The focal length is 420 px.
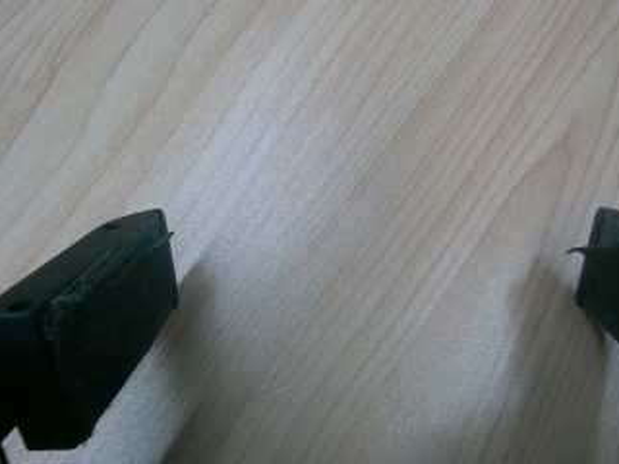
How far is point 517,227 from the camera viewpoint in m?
0.099

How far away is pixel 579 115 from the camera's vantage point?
110 mm

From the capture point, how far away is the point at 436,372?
8.8 centimetres

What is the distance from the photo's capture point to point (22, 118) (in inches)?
4.83

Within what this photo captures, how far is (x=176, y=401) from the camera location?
9.0cm

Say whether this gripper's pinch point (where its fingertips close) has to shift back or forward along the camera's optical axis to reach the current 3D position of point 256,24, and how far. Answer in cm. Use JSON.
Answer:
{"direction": "forward", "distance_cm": 2.1}

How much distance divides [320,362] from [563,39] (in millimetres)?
119

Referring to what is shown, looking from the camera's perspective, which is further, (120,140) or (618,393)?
(120,140)

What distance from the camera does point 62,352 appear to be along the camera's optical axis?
0.193 feet

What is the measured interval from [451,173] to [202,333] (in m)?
0.072

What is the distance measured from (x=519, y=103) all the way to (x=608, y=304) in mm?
63

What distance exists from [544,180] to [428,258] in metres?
0.038

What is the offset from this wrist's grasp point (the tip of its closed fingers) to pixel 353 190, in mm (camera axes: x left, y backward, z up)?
(9, 4, 13)

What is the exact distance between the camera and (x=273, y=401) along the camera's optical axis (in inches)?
3.47

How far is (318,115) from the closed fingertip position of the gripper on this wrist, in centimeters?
3.9

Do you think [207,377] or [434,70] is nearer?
[207,377]

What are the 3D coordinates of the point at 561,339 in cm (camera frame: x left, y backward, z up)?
(-5.6, -8.8, -2.4)

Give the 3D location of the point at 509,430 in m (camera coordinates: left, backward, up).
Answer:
(-0.041, -0.082, -0.040)

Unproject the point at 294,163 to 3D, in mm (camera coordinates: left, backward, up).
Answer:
(4, -110, 18)

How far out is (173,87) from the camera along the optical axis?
12.3 centimetres

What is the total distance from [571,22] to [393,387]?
123 millimetres

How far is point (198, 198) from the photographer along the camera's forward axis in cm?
10.9

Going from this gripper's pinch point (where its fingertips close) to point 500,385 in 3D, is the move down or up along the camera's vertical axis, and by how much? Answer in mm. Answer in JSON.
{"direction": "down", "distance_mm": 31}
